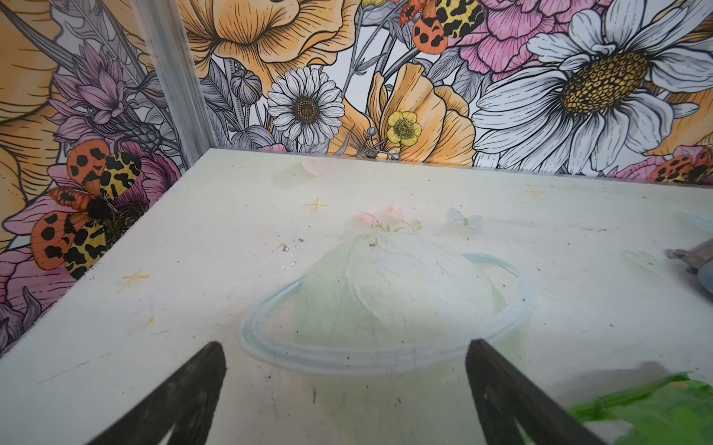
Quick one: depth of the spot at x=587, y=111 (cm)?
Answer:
Roughly 39 cm.
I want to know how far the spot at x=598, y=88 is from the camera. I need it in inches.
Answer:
Roughly 15 in.
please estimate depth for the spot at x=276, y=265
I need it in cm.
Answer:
Roughly 26 cm.
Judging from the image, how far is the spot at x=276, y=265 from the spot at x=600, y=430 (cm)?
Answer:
Roughly 26 cm.
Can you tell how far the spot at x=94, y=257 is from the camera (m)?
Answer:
Roughly 0.29 m.
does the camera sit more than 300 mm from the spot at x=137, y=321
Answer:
No.
